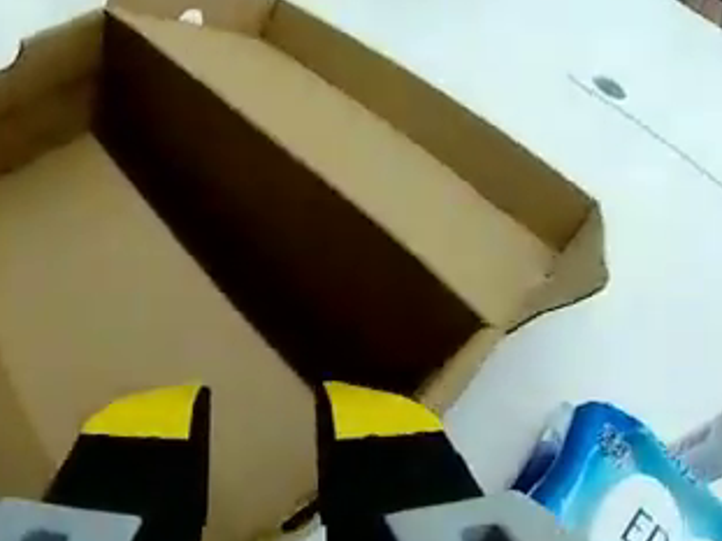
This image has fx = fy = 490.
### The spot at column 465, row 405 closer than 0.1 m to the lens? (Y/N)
N

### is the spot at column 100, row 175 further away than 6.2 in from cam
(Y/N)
Y

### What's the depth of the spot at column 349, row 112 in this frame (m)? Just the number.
0.302

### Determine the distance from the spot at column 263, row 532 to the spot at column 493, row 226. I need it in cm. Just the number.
18.9

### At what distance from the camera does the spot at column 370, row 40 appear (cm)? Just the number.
42.6

